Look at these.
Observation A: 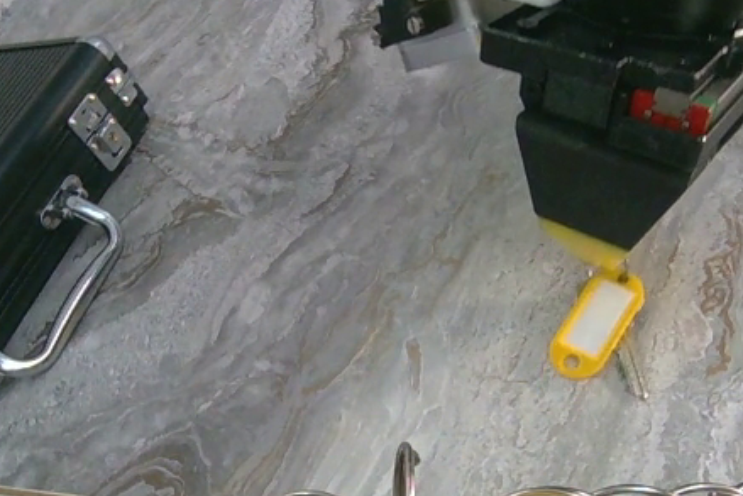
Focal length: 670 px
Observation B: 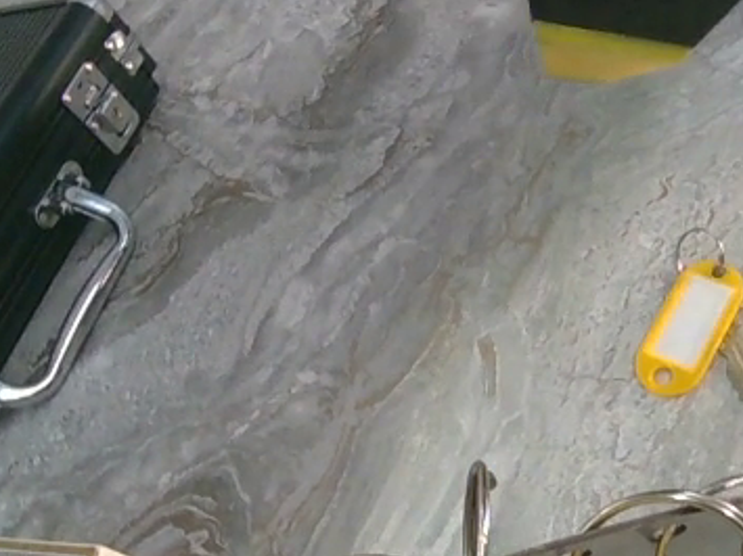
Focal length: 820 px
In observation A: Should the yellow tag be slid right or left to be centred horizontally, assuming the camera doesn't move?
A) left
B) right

A)

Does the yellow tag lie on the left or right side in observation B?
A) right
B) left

A)

